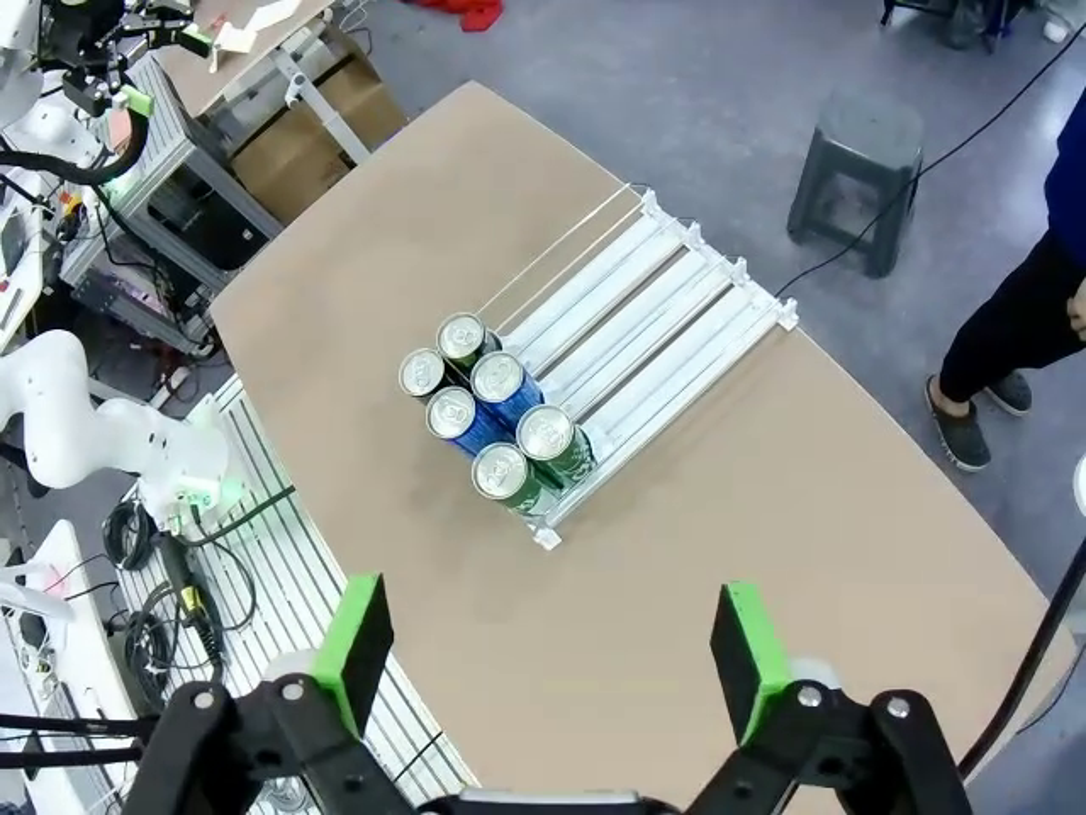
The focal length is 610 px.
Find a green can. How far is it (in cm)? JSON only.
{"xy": [552, 440], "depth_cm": 53.5}
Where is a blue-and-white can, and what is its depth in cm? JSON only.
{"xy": [503, 386], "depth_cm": 56.4}
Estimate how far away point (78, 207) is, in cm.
141.6
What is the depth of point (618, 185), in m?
0.771
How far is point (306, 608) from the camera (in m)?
0.853
